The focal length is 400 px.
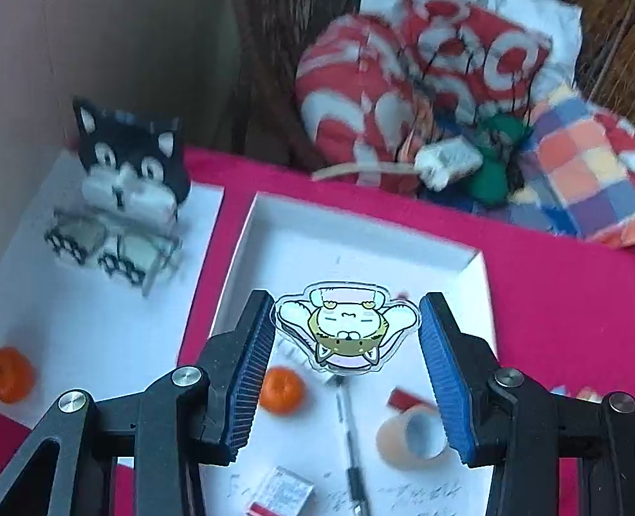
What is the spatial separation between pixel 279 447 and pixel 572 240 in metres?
0.52

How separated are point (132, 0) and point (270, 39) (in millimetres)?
207

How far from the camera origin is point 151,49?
1.753ft

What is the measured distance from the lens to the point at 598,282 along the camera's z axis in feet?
1.62

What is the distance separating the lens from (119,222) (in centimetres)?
35.1

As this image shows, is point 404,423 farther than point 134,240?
No

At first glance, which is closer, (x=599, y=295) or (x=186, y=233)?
(x=186, y=233)

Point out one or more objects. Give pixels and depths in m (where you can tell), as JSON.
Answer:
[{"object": "flat clear cartoon-figure plaque", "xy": [347, 325]}, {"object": "white tray", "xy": [350, 231], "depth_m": 0.412}, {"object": "orange ball", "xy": [283, 391], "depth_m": 0.298}, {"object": "tape roll", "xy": [412, 437], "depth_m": 0.294}, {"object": "small red-and-white box", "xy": [280, 493], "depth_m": 0.251}, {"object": "dark red stick", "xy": [405, 397], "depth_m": 0.339}]

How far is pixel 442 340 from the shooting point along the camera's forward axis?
0.10 metres

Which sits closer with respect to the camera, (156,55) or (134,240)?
(134,240)

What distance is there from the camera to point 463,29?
687 millimetres

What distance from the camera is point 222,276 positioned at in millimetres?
372

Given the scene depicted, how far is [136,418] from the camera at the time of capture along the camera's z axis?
0.07 meters

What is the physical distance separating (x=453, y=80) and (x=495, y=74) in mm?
111

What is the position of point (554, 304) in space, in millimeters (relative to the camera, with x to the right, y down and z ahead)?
(310, 70, 455)

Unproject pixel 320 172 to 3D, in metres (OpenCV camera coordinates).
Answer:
(0.003, -0.104, 0.471)

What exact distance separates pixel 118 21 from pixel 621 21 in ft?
3.57

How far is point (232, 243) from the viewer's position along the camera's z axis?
15.51 inches
